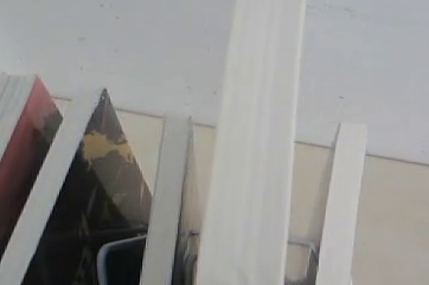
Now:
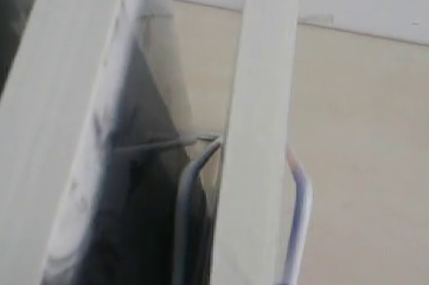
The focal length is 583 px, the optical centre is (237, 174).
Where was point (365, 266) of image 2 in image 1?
out of view
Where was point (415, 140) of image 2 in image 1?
out of view
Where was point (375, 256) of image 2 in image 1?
out of view
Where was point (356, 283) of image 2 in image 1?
out of view
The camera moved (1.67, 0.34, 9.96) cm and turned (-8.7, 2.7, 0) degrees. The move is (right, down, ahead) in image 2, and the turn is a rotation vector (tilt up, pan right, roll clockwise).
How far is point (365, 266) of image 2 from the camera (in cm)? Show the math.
Match in image 1: out of view, so can't triangulate
Estimated depth ≈ 31.6 cm
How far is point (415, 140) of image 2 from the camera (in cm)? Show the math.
Match in image 1: out of view, so can't triangulate
Estimated depth ≈ 34.3 cm
